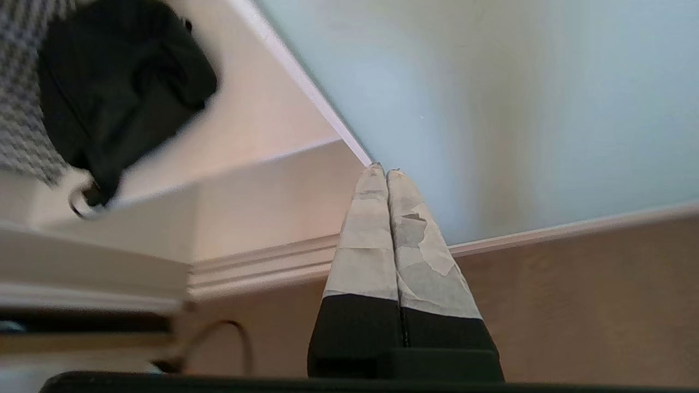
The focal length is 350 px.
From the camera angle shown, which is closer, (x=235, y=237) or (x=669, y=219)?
(x=669, y=219)

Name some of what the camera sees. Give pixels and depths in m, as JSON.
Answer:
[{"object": "black bag", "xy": [118, 82], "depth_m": 0.561}]

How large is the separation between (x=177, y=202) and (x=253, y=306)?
15.90 inches

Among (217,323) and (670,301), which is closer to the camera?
(670,301)

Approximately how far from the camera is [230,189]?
1.183 meters

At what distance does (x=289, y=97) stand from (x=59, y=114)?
0.398m

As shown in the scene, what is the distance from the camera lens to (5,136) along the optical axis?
637mm

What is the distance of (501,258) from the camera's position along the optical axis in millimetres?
903

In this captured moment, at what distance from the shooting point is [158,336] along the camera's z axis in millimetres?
1087

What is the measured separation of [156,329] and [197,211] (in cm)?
39.6

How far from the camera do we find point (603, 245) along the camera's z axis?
839 millimetres

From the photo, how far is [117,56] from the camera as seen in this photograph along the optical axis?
0.588 metres

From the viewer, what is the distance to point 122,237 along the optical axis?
35.70 inches

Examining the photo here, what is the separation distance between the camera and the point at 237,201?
3.800ft

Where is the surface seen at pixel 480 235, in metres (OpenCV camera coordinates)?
(0.293, 0.089, 0.803)

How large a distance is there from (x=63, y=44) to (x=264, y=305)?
79.6cm

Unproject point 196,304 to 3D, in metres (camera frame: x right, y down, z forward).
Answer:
(-0.512, 0.356, 1.154)
